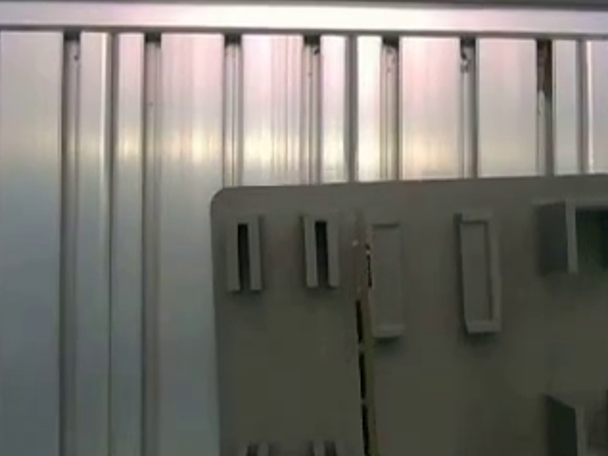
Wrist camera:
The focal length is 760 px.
Operator: Can you see the slatted metal table?
Robot: yes
Operator: What is the distance between the camera and point (403, 196)? Tell me briefly.
Robot: The camera sees point (403, 196) at a depth of 37.2 centimeters.
Operator: At which pixel can you see the tray, and how far away, in cm? If something is missing from the image, reply unknown.
Robot: (522, 391), 37.1 centimeters
Operator: Find the distance between point (271, 27) and the camera. Tell me briefly.
Robot: From the viewpoint of this photo, point (271, 27) is 38.3 centimeters away.
